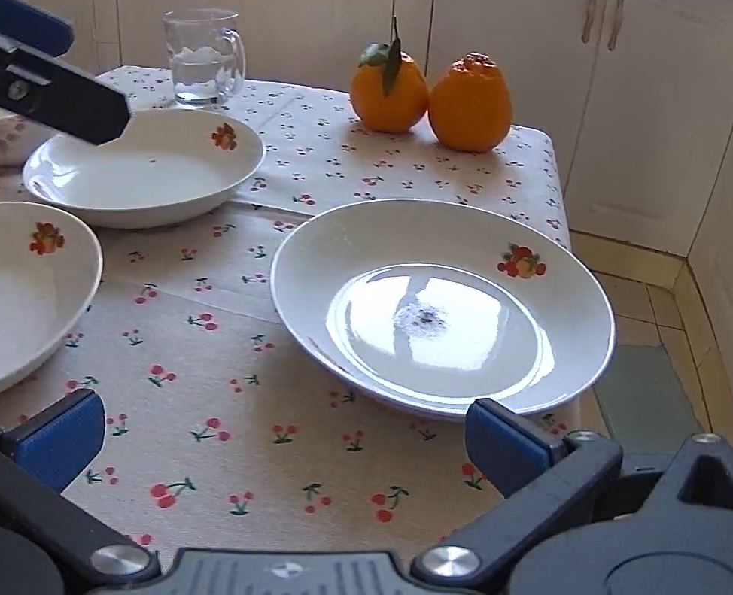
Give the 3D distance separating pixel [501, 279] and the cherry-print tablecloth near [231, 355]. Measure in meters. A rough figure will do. 0.17
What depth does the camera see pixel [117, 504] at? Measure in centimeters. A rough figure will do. 20
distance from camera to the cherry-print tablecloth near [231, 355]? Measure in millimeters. 274
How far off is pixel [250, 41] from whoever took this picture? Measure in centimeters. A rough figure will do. 126
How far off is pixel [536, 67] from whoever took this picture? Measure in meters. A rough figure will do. 1.14
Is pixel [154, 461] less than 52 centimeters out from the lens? yes
